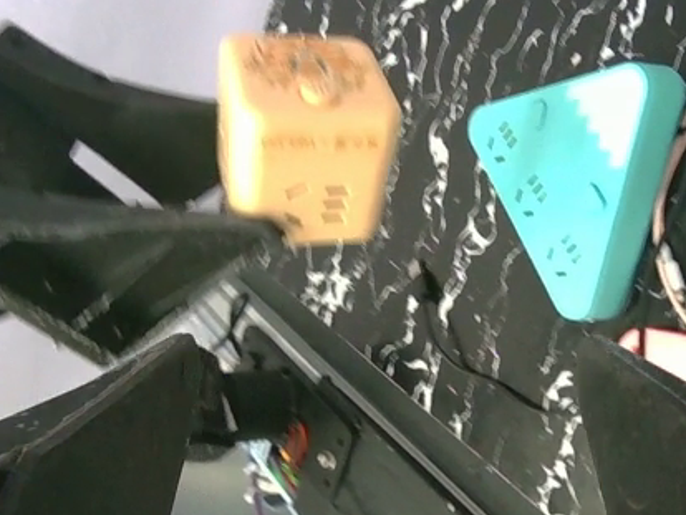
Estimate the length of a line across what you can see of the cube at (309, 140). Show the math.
Physical span ≈ 7.5 cm
Edges: (309, 35), (309, 244)
Span in the image = 244 − 35 = 209 px
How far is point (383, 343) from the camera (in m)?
0.510
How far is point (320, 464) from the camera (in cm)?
54.7
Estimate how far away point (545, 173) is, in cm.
36.0
